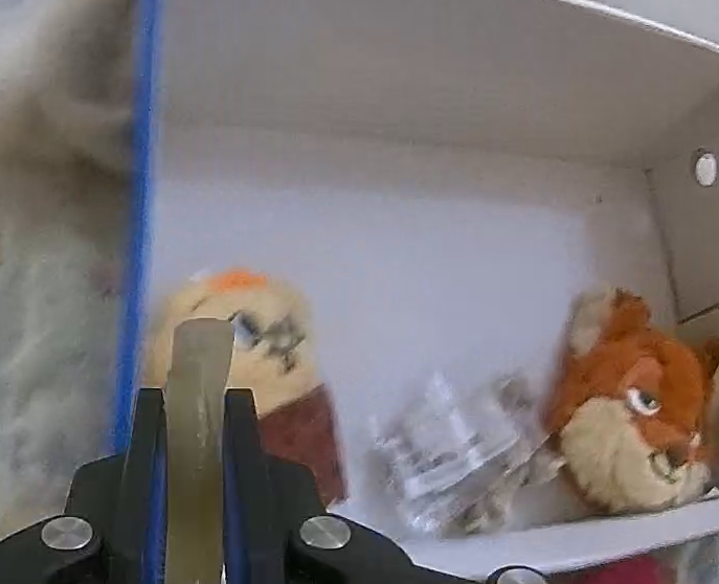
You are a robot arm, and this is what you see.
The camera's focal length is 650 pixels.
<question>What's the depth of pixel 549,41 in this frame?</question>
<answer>29.2 centimeters</answer>
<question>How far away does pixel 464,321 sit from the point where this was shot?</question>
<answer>33.3 centimeters</answer>
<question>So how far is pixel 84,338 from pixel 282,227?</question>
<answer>11.2 centimeters</answer>
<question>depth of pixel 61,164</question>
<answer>32.6 centimeters</answer>
